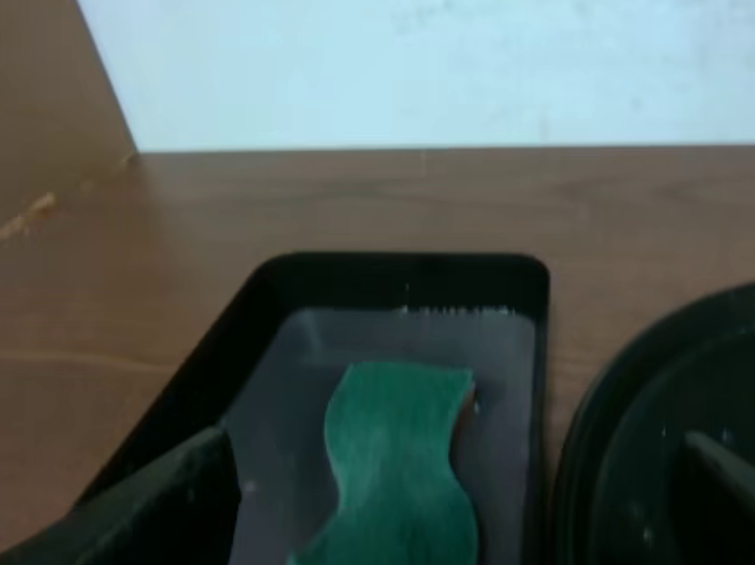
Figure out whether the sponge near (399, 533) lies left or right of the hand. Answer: left
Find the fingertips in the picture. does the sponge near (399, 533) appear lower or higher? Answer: lower
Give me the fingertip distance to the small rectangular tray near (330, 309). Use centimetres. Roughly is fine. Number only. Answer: 32
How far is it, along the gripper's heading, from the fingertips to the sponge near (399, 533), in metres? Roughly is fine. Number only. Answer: 0.08
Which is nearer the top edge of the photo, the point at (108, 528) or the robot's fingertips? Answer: the robot's fingertips
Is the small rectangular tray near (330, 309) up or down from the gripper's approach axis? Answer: down
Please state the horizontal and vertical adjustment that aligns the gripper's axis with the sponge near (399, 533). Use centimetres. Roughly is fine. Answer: left by 2, down by 12
